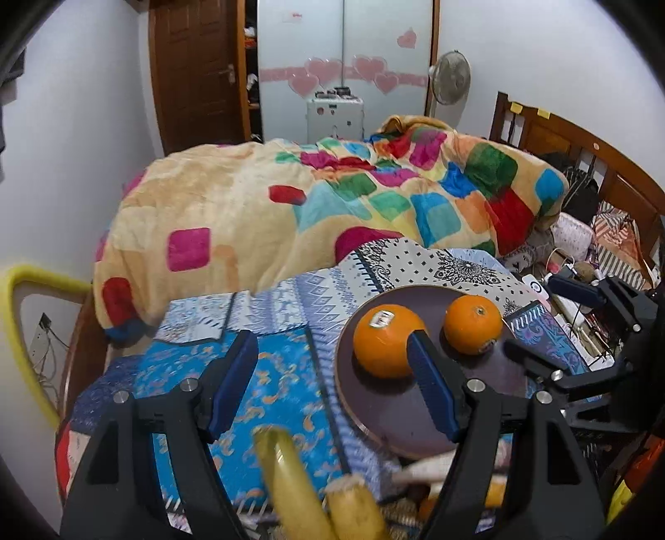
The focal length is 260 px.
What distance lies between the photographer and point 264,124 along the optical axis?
162.8 cm

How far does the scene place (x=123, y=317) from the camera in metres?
0.396

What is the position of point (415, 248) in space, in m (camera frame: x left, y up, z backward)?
(-0.132, 0.032, -0.397)

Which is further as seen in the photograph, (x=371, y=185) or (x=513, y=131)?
(x=513, y=131)

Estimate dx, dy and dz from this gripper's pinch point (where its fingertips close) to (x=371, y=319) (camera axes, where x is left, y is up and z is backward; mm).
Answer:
(-32, -7, -75)

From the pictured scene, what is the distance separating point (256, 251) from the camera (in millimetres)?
421

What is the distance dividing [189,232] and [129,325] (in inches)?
9.95

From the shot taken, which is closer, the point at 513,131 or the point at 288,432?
the point at 288,432

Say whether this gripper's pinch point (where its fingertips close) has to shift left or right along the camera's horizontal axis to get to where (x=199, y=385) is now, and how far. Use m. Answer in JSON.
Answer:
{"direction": "left", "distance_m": 0.046}

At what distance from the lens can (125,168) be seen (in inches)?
53.81

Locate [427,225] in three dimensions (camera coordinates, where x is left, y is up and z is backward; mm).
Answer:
(-200, 91, -514)

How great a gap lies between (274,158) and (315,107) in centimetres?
94.7

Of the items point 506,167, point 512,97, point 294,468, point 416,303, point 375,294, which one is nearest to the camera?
point 294,468

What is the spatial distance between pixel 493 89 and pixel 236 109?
2.128 meters

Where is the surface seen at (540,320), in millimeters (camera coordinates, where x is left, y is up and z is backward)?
(-275, -70, -252)

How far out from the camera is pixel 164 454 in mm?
149

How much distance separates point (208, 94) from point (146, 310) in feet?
7.483

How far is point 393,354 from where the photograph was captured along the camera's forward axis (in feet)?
0.624

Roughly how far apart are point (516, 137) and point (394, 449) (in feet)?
5.566

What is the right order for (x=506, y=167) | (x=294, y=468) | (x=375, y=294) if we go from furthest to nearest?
1. (x=506, y=167)
2. (x=375, y=294)
3. (x=294, y=468)

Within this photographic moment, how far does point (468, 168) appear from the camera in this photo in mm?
626

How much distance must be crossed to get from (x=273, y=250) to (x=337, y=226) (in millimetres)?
116

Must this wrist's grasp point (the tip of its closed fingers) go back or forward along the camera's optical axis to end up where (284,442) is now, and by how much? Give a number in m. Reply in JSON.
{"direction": "forward", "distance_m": 0.025}

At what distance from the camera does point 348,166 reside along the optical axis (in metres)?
0.750

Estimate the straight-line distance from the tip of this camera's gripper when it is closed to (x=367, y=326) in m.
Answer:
0.077

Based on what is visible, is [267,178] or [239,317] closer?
[239,317]

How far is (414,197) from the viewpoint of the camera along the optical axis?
531mm
